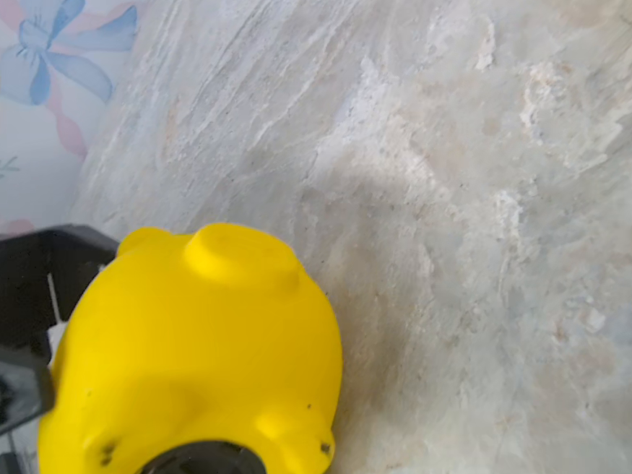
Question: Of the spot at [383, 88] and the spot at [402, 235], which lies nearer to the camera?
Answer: the spot at [402, 235]

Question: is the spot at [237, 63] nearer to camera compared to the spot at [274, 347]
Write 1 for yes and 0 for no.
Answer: 0

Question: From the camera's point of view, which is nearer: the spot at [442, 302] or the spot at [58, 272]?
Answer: the spot at [442, 302]

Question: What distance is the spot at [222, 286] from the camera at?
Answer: 174 millimetres

